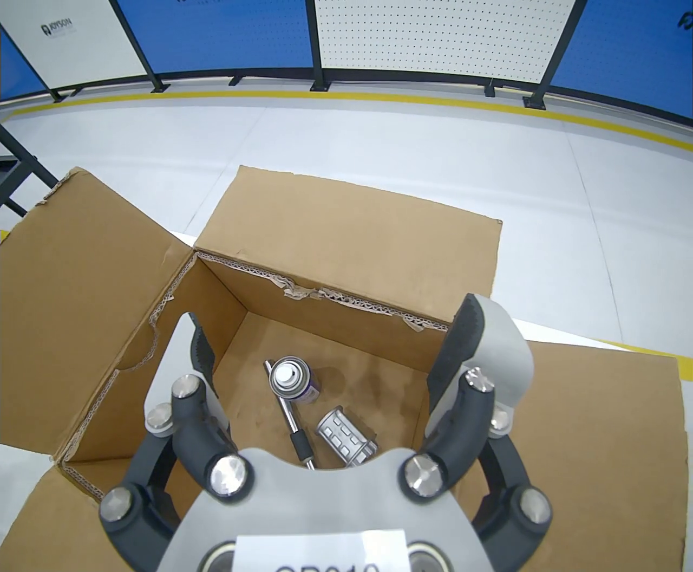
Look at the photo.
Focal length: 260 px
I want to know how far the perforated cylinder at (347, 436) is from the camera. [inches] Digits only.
11.2
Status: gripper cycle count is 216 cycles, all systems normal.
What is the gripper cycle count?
216 cycles
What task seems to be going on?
Picking items from a box
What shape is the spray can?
It is a cylinder with a rounded top.
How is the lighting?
Bright and even
